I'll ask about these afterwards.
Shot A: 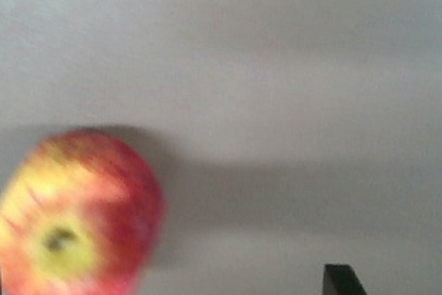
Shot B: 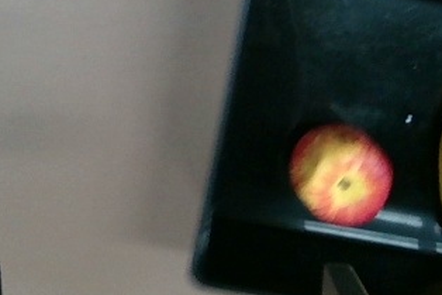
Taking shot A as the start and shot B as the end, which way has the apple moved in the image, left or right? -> right
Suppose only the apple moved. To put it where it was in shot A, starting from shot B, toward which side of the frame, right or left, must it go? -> left
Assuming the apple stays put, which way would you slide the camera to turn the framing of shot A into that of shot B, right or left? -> left
